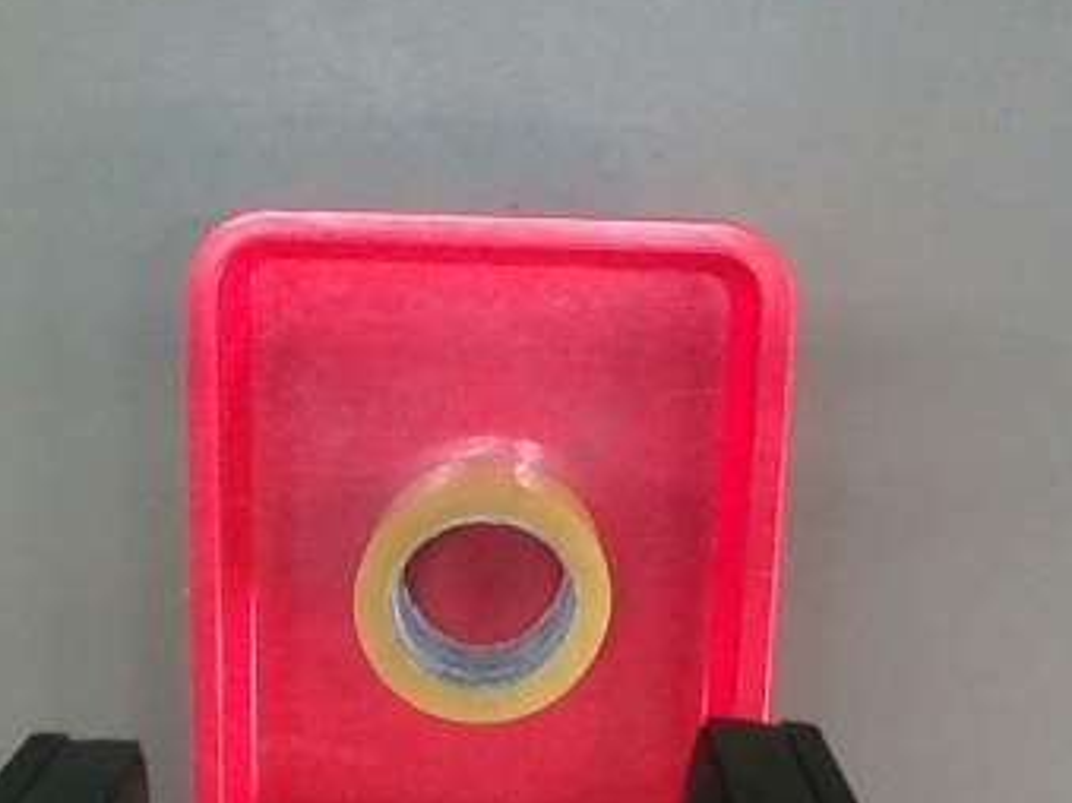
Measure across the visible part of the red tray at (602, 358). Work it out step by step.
Physical size ≈ 26.3 cm
Opposite edges: (194, 561), (772, 574)
Size in pixels = sqrt((772 - 194)^2 + (574 - 561)^2) = 578 px
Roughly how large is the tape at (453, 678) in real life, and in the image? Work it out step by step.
Physical size ≈ 11.9 cm
Opposite edges: (483, 456), (483, 722)
Size in pixels = 722 - 456 = 266 px
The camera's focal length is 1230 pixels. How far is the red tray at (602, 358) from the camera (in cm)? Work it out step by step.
Depth = focal length * physical size / size in pixels = 1230 * 26.3 / 578 = 56.0 cm
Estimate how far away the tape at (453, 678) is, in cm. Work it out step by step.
Depth = focal length * physical size / size in pixels = 1230 * 11.9 / 266 = 55.0 cm
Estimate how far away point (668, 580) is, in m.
0.585
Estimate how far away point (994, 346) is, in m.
0.565
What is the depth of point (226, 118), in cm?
55.1
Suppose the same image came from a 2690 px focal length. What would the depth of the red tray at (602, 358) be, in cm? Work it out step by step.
Depth = focal length * physical size / size in pixels = 2690 * 26.3 / 578 = 122.4 cm
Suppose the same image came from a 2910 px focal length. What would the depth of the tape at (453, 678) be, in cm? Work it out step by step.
Depth = focal length * physical size / size in pixels = 2910 * 11.9 / 266 = 130.2 cm
